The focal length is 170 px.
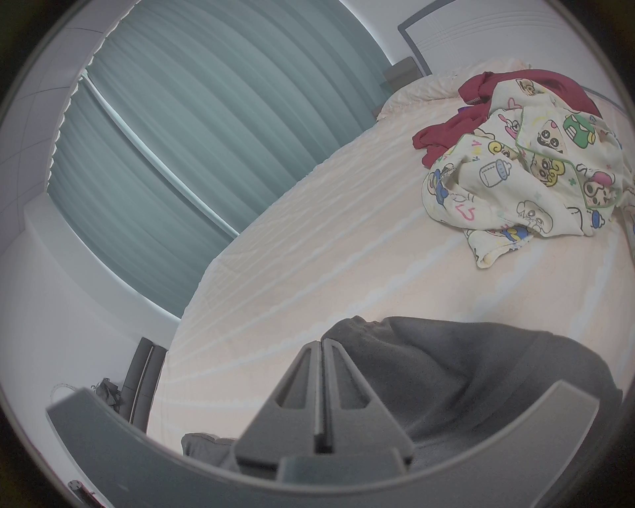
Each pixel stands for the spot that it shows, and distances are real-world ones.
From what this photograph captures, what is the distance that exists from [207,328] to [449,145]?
72.8cm

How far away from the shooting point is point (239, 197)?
3.903ft

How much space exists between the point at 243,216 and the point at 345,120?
1044 millimetres

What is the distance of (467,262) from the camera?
0.140 m

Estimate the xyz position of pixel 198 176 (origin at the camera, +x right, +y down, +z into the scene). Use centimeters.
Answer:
(-87.4, -57.5, 104.2)

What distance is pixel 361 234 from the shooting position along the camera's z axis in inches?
11.02

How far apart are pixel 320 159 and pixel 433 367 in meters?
1.298

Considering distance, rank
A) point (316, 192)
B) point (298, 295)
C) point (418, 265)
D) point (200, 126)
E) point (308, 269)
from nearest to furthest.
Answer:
point (418, 265) → point (298, 295) → point (308, 269) → point (316, 192) → point (200, 126)

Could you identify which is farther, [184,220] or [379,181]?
[184,220]

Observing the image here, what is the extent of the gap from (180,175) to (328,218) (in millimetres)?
1318

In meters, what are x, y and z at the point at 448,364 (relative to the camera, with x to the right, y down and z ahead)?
(0.098, 0.082, 0.094)

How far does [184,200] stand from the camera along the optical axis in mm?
1108

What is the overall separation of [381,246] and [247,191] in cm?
121.5

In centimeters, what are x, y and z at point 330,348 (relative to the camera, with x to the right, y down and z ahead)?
(0.7, 4.7, 8.0)

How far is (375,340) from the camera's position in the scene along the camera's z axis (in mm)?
134

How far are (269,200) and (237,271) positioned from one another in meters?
0.811

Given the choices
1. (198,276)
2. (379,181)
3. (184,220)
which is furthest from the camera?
(198,276)

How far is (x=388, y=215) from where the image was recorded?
0.266 metres

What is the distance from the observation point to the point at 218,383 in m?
0.258

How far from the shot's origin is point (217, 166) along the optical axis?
103.8cm

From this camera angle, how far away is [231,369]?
0.265 meters

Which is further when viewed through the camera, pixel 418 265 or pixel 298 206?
pixel 298 206
